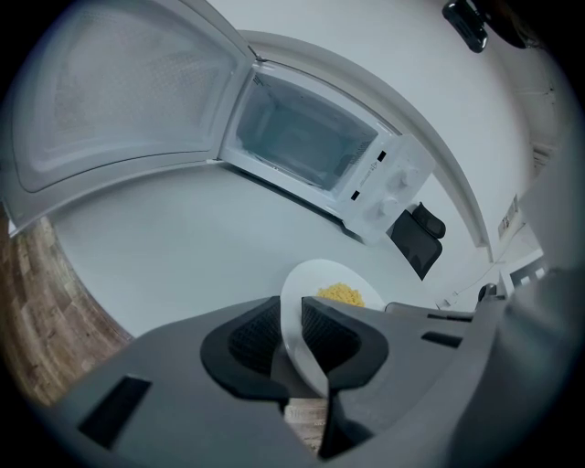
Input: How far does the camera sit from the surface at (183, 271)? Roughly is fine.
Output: Depth: 9 cm.
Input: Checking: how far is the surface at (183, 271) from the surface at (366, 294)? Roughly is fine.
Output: Estimated: 20 cm.
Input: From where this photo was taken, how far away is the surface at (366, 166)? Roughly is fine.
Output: 26 cm from the camera.
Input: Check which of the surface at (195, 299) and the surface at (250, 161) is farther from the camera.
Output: That would be the surface at (250, 161).
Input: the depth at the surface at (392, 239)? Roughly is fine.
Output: Around 88 cm.
